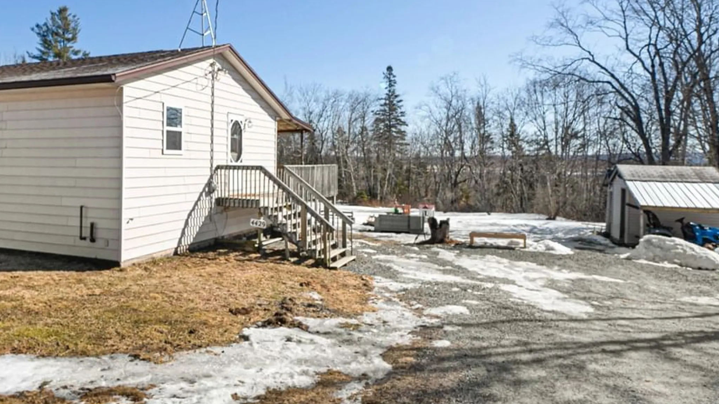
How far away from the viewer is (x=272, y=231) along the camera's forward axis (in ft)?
34.8

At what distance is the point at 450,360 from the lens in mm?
5313

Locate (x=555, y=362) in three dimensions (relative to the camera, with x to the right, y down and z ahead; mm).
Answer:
(1915, 1639, 5574)

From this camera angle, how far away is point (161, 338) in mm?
4986

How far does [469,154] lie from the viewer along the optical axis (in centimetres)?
3508

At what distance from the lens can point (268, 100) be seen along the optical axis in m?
13.2

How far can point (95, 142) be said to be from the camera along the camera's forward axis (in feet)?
25.6

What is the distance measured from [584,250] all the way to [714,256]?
2.67m

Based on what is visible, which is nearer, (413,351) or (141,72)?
(413,351)

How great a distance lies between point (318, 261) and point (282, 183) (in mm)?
1854

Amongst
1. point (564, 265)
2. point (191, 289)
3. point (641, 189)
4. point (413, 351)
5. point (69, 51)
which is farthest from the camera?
point (69, 51)

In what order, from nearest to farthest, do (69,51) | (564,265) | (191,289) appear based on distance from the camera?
(191,289) → (564,265) → (69,51)

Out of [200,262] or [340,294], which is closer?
[340,294]

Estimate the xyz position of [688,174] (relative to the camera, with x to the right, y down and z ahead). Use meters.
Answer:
(10.40, -1.08, 17.92)

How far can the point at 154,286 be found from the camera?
6.98m

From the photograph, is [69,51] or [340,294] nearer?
[340,294]

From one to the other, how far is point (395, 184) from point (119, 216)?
29.0m

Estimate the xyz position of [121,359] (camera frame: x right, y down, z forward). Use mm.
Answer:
(-2388, 1549, 4397)

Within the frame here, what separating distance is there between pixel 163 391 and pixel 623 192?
16860 mm

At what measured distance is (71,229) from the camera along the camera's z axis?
8.13 metres

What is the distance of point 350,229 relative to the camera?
11.9 m

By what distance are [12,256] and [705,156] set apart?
29231 millimetres

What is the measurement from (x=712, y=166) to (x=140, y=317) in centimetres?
2341
